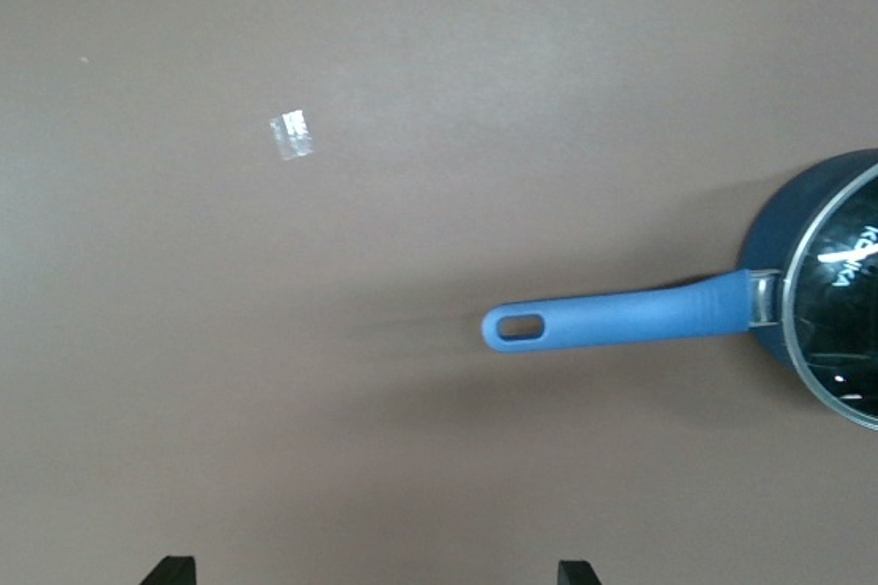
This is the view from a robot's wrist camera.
<question>Left or right: where is the pot near (848, 310) relative to the jaws? Format: JSON</question>
<answer>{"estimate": "right"}</answer>
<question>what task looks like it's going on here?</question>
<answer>it looks like the gripper may be about to handle the cookware, though nothing is being held yet.</answer>
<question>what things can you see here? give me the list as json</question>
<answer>["pot with a blue handle and glass lid", "small piece of clear shiny plastic", "brown-grey surface", "gripper fingertips"]</answer>
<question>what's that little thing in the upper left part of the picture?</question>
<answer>it's a small, shiny piece of clear plastic or tape.</answer>
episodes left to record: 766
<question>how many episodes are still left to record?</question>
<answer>766 episodes</answer>
<question>What's the approach distance from the fingertips to the handle near (619, 315)? In cm, please. Format: JSON</question>
<answer>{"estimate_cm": 19.6}</answer>
